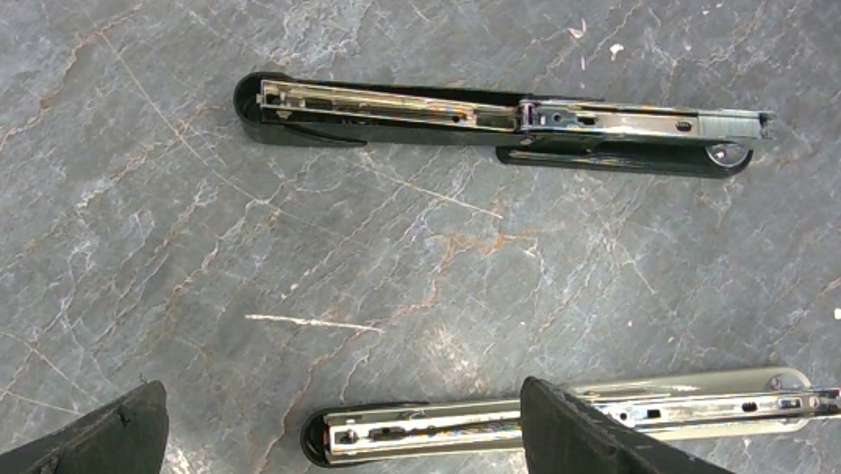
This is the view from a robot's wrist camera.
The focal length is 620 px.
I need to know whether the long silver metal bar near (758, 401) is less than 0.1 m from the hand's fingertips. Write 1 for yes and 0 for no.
0
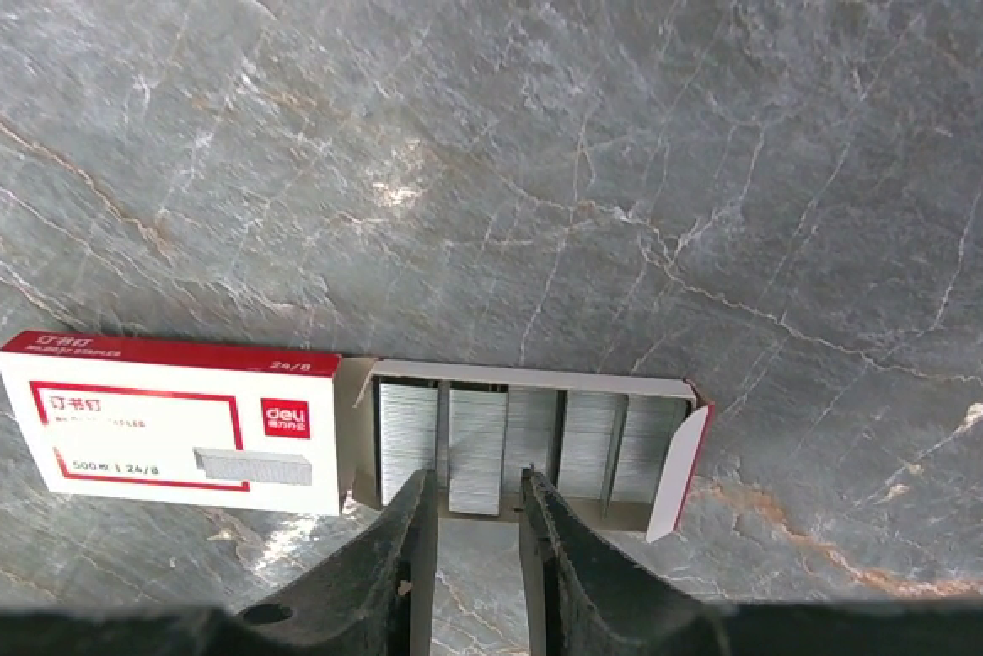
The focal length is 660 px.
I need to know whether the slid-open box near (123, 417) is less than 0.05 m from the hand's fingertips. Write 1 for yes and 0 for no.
0
